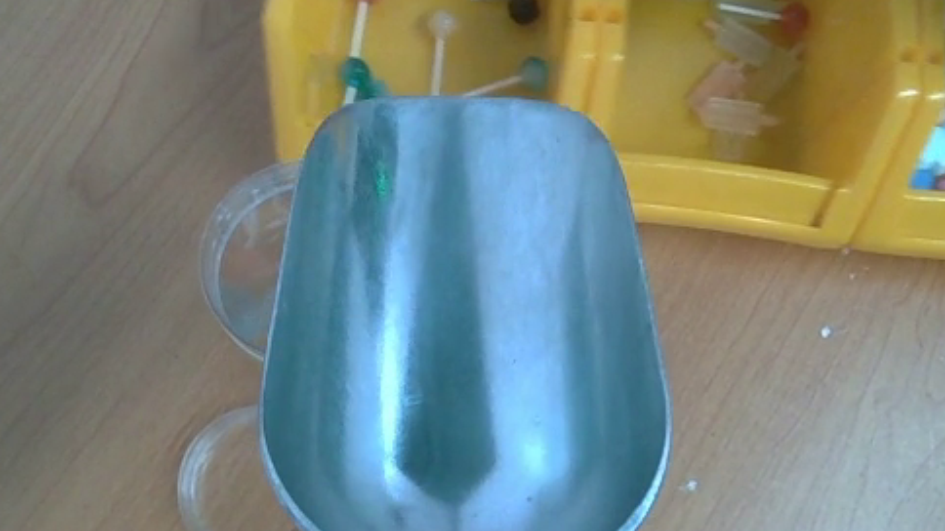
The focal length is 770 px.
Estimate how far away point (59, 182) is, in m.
0.346
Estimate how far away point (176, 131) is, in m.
0.352
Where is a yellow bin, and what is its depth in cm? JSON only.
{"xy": [307, 16], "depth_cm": 30.8}
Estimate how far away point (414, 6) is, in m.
0.368
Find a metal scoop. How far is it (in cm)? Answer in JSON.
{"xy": [467, 407], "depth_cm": 12.1}
